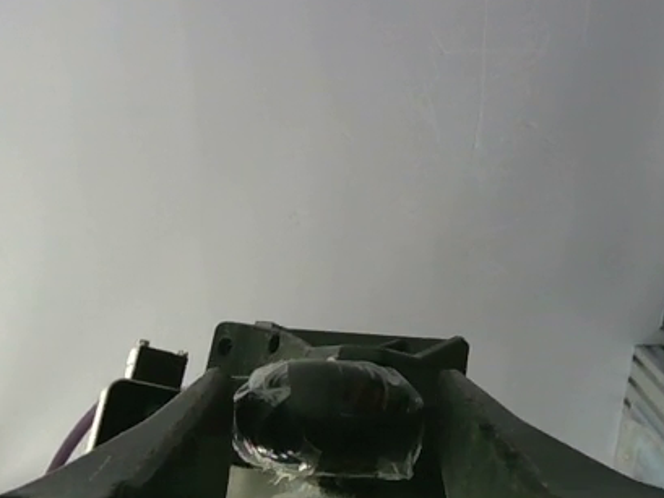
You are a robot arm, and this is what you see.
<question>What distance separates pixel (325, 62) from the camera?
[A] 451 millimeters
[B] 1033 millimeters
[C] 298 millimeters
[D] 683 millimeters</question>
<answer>D</answer>
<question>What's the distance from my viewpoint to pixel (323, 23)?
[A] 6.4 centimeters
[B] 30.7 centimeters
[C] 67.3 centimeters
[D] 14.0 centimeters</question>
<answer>C</answer>
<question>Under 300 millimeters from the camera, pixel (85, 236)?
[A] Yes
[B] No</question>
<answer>B</answer>
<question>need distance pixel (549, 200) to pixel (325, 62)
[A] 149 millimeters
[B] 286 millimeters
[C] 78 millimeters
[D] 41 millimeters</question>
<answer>B</answer>
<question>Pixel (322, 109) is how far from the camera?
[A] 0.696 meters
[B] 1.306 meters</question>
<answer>A</answer>
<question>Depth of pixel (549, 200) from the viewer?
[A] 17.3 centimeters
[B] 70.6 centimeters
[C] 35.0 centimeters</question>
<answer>B</answer>
